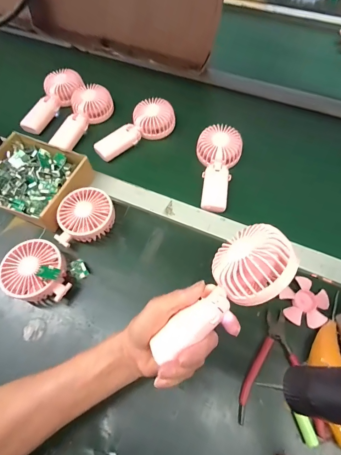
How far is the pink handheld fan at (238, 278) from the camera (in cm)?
29.4
